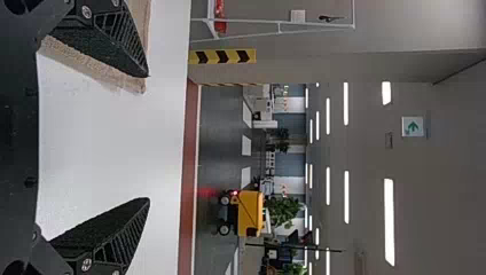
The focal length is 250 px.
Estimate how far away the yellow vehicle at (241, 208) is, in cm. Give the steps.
Real span ≈ 74.1 cm
Edges: (241, 190), (241, 235)
Span in the image = 235 - 190 = 45 px
Depth = focal length × real span / span in the image = 250 × 74.1 / 45 = 411.7 cm
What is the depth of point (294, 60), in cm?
221.9
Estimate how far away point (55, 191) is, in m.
0.250
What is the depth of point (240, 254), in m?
6.355
